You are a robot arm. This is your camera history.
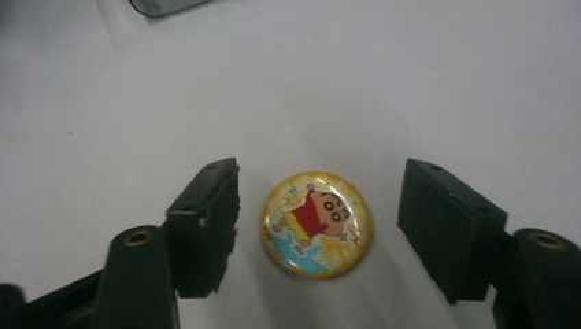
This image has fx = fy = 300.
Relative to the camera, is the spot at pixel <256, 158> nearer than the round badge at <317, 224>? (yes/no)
No
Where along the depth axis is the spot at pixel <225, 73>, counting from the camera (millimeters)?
172 mm
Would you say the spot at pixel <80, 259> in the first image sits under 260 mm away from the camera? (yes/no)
Yes
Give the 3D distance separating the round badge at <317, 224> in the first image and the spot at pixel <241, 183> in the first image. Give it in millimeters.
40 mm
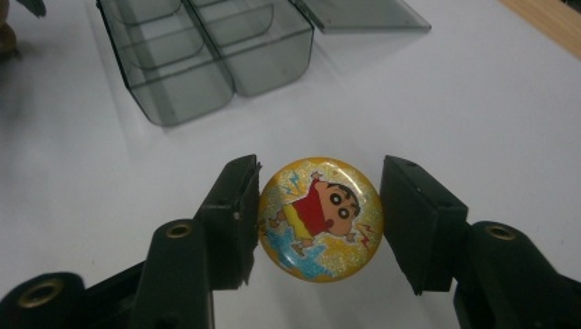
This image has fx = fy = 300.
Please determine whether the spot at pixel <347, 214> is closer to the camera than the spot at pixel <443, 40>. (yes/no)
Yes
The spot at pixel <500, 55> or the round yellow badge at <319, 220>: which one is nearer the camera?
The round yellow badge at <319, 220>
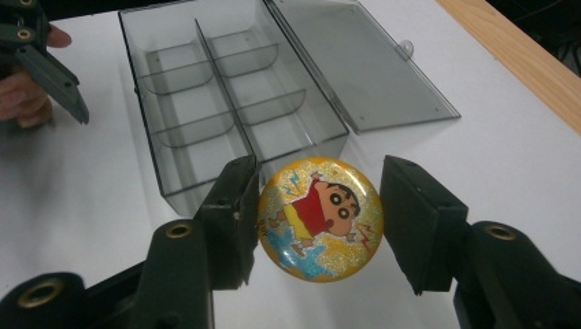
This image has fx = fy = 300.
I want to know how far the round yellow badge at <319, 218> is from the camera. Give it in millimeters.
87 mm
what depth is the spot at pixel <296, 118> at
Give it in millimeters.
256 mm
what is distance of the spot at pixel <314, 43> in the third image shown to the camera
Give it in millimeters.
310 mm
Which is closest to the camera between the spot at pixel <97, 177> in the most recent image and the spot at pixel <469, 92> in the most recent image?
The spot at pixel <97, 177> in the most recent image
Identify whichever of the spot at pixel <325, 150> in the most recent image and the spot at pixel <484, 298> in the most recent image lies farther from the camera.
The spot at pixel <325, 150> in the most recent image
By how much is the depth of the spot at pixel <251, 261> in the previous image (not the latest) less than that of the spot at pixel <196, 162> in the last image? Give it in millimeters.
148 mm
